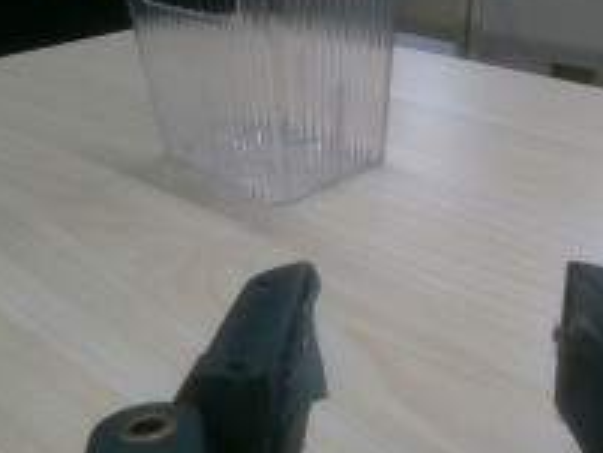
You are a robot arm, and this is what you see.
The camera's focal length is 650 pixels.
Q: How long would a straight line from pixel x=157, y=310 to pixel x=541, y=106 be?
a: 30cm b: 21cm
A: a: 30cm
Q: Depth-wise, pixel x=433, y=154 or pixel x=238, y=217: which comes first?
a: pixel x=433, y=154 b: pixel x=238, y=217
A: b: pixel x=238, y=217
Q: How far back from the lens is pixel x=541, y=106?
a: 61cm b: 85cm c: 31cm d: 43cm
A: d: 43cm
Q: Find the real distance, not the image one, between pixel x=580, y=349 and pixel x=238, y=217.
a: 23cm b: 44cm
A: a: 23cm
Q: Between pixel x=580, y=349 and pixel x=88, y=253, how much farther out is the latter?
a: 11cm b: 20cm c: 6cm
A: b: 20cm
